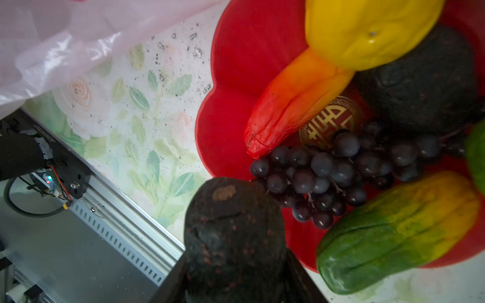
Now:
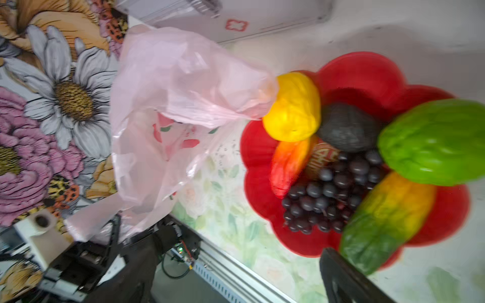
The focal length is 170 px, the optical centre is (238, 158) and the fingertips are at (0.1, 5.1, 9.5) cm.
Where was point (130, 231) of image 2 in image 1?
out of view
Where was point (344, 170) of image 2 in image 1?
[373, 150]
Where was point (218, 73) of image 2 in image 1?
out of view
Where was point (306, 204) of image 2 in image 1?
[303, 183]
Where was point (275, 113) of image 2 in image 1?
out of view
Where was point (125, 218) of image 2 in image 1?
out of view
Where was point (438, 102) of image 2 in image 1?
out of view
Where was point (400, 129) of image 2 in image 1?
out of view
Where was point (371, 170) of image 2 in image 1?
[412, 164]
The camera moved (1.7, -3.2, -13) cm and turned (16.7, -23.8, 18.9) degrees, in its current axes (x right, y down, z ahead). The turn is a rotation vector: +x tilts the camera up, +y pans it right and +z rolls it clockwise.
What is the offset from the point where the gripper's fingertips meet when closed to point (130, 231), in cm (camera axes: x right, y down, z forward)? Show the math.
Same point in image 1: out of view, so can't triangulate
Depth by eye: about 28.1 cm
Right of the camera: about -17.9 cm
Down from the camera: about 11.3 cm
From the fingertips = (right, down, depth) - fingertips = (-17.9, 11.3, 28.1) - (0.1, 5.1, 9.5) = (-18.0, 6.2, 18.6) cm
Is that point where the fingertips would close? no
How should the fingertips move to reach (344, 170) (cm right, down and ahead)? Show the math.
Same point in image 1: (373, 150)
Lens distortion: small
With the camera's turn undone = (373, 150) rotated by (-16.7, 23.8, -18.9) degrees = (544, 123)
Shift in x = 544 - 344 = 200 px
Pixels from centre = 544 - 238 = 306 px
Depth = (focal length * move right - pixels from centre * move ahead) / shift = (170 * 1.7 - 306 * (-13)) / 200 = (289 - (-3978)) / 200 = 4267 / 200 = 21.3 cm
Right of the camera = (x - centre x) * depth / focal length = (344 - 238) * 21.3 / 170 = 13.3 cm
Down from the camera = (y - centre y) * depth / focal length = (170 - 158) * 21.3 / 170 = 1.5 cm
From the fingertips = (right, down, depth) - fingertips = (13.3, 1.5, 21.3) - (0.1, 5.1, 9.5) = (13.2, -3.6, 11.8) cm
Is that point where the fingertips would close? no
